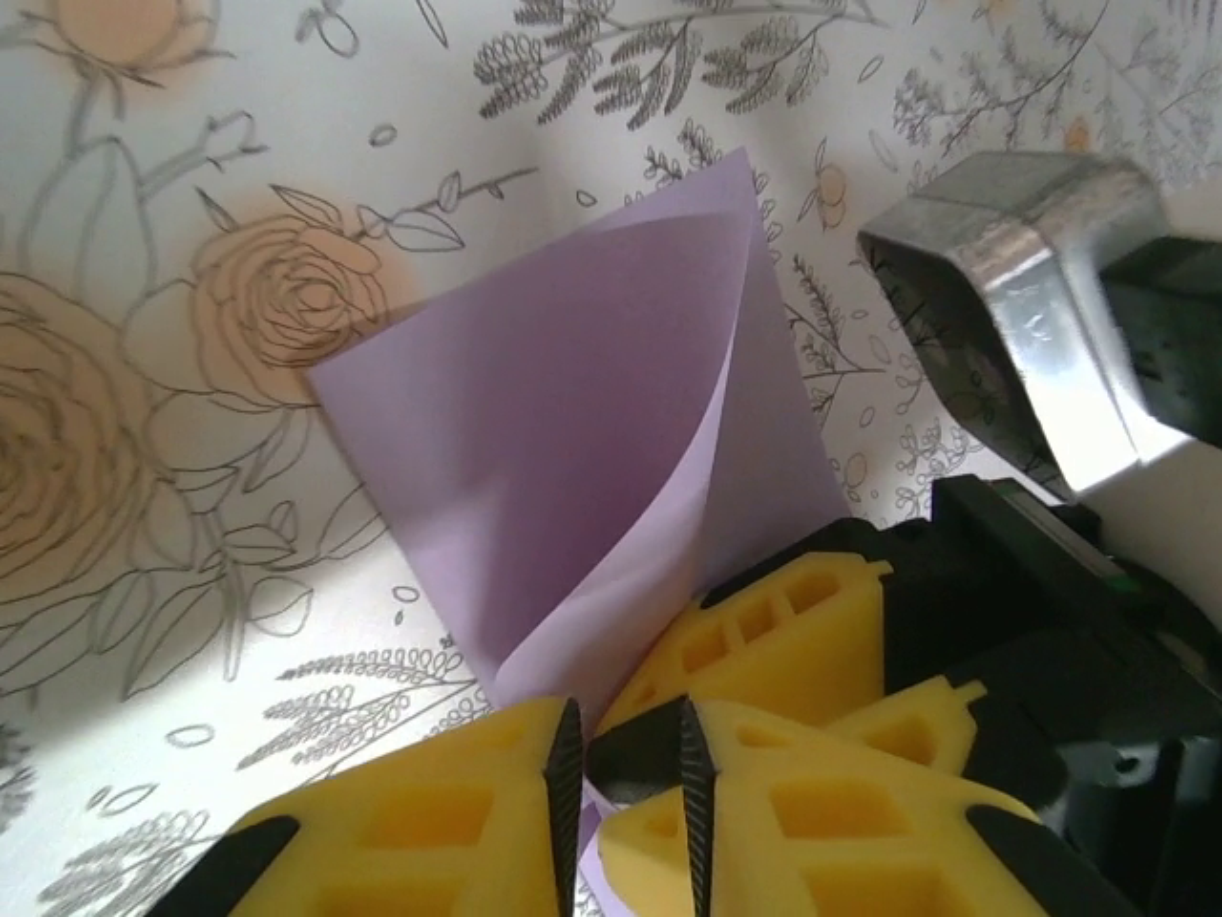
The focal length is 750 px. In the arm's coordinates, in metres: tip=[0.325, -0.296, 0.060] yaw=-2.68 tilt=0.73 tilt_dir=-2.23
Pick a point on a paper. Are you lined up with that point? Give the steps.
Paper: at (583, 440)
Where the gripper would land if lowered vertically: (472, 633)
Error right in the picture ≈ 0.023 m
Error up in the picture ≈ 0.032 m
Picture right, in the arm's axes = (cos(yaw), sin(yaw)) = (cos(-2.68), sin(-2.68)) = (-0.895, -0.445)
Picture up, in the arm's axes = (-sin(yaw), cos(yaw)) = (0.445, -0.895)
Move = error right × picture right + error up × picture up = 0.023 × (-0.895, -0.445) + 0.032 × (0.445, -0.895) = (-0.006, -0.039) m
Target = tip + move = (0.325, -0.296) + (-0.006, -0.039) = (0.319, -0.335) m
Distance to move = √((-0.006)² + (-0.039)²) = 0.039 m
Lined up (within 0.02 m)? 0.039 ≥ 0.02, so no
